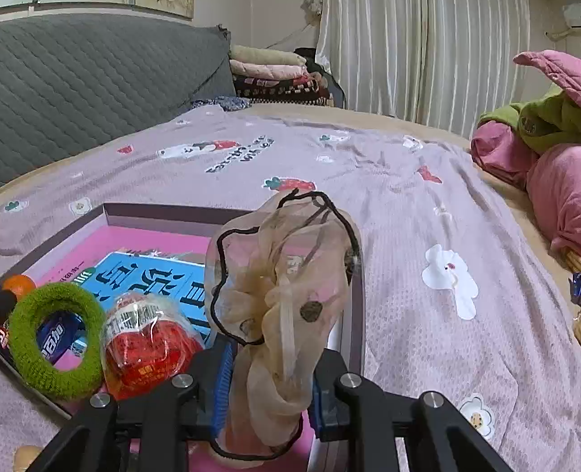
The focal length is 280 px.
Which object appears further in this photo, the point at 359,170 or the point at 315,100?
the point at 315,100

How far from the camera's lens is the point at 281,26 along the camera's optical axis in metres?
2.141

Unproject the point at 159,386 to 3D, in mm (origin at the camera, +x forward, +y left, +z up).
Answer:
(68, 39, -45)

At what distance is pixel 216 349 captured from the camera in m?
0.089

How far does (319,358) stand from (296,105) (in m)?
1.634

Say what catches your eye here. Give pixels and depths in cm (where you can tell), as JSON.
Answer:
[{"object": "ring", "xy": [56, 338]}, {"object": "grey headboard", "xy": [47, 86]}, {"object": "beige sheer scrunchie", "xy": [281, 284], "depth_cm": 8.8}, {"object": "box", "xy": [353, 329], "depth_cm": 15.7}]

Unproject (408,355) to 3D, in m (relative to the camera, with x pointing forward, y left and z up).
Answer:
(0.154, -0.077, -0.075)

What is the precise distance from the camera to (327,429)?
62 millimetres

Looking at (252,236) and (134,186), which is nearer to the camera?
(252,236)

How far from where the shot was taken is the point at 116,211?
293 mm

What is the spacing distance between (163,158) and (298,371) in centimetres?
53.8

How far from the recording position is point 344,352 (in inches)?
5.90

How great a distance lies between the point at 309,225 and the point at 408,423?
2.91 inches

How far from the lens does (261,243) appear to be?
0.099m

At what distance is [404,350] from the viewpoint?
0.521 feet

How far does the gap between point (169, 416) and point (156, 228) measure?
0.868 ft

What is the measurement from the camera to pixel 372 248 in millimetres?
274

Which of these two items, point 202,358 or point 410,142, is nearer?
point 202,358
